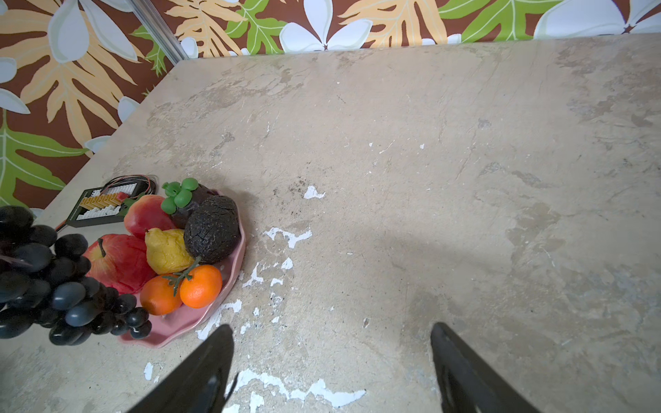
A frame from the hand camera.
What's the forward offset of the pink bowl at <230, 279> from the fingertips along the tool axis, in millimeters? 141 mm in the pointing direction.
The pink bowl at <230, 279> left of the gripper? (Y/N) Y
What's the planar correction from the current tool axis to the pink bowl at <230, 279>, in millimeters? The gripper should go 116 mm to the left and 102 mm down.
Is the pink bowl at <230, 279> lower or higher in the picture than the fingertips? The pink bowl at <230, 279> is higher in the picture.
